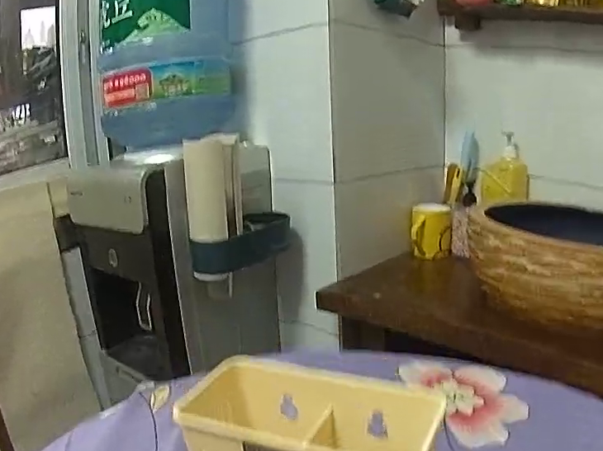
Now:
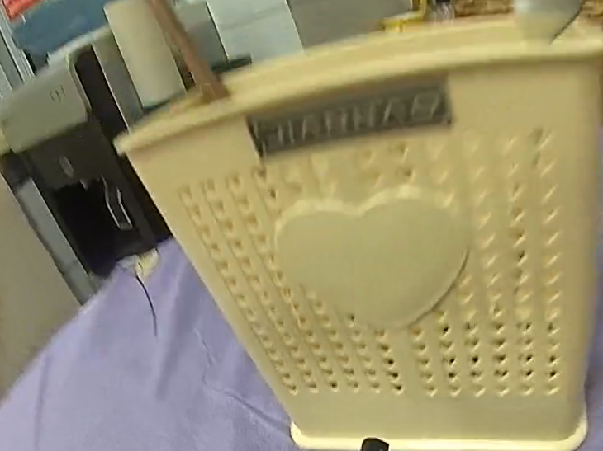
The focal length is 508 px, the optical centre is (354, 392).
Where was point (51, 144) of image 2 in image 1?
[106, 234]
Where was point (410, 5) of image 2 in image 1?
[442, 196]
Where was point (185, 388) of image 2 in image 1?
out of view
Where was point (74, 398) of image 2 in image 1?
out of view
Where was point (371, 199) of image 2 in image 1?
out of view
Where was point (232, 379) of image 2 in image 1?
out of view
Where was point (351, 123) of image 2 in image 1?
out of view
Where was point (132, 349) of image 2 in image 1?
out of view
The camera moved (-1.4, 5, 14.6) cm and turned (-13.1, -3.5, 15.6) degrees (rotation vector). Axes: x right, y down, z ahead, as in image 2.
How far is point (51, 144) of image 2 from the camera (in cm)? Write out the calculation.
In image 1: (106, 234)
Lens distortion: too large to triangulate
Estimated depth ≈ 64.0 cm
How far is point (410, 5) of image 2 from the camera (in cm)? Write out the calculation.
In image 1: (442, 196)
Lens distortion: too large to triangulate
Estimated depth ≈ 81.0 cm
